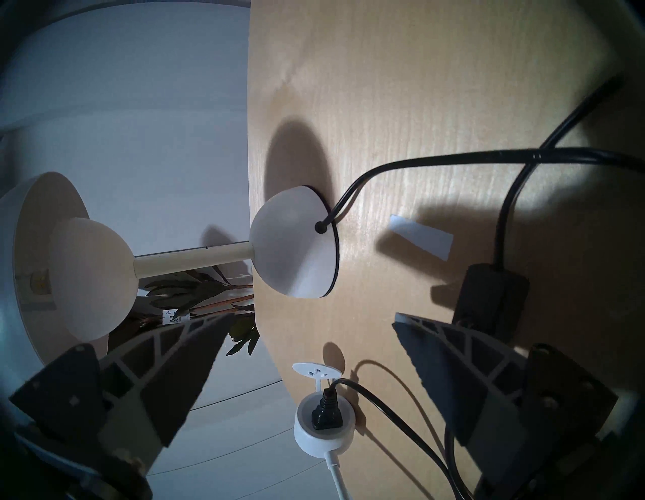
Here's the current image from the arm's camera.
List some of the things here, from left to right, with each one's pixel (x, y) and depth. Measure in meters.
- white table lamp: [94, 275]; 0.151 m
- white paper piece: [167, 315]; 1.135 m
- green potted plant: [184, 295]; 1.208 m
- white power socket: [318, 372]; 0.240 m
- black power plug: [327, 414]; 0.205 m
- black cable: [387, 411]; 0.150 m
- white paper piece: [438, 243]; 0.128 m
- black power plug: [491, 300]; 0.088 m

